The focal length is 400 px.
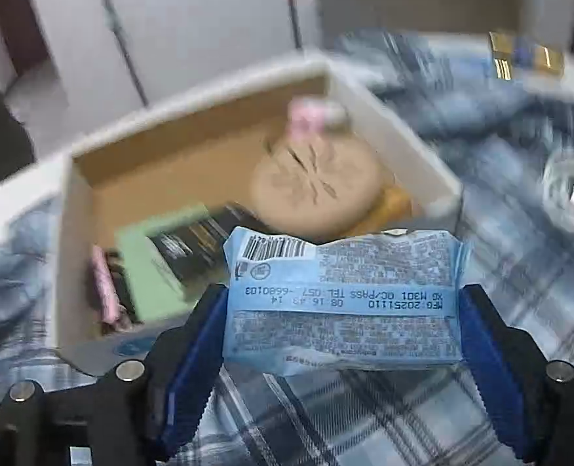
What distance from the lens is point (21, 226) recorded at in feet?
1.01

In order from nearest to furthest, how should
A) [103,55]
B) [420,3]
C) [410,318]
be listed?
[410,318], [420,3], [103,55]

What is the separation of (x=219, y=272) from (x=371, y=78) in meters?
0.29

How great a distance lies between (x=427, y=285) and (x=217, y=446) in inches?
4.95

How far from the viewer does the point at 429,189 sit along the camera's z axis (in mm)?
236

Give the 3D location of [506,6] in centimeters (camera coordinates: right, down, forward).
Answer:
(67.6, -70.4, 97.7)

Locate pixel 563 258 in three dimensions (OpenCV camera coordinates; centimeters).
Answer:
(16.8, 2.0, 20.6)

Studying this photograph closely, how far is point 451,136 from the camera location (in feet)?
0.95

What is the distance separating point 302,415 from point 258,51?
1.39 meters

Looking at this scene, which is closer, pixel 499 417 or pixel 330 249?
pixel 499 417

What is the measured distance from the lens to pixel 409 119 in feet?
0.97

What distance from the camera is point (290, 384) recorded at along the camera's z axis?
0.620 feet

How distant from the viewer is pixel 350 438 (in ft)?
0.56

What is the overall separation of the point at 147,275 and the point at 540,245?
0.24 metres

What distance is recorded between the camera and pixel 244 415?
18.2cm

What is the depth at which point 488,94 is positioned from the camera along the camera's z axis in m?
0.27

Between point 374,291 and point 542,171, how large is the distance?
0.23 metres

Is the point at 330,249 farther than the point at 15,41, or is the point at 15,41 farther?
the point at 15,41

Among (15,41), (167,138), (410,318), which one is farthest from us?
(15,41)

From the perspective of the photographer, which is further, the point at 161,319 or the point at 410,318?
the point at 161,319

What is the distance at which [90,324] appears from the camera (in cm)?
22.9

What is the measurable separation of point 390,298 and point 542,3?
5.089 ft

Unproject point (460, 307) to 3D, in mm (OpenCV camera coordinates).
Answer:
(48, 22, 105)
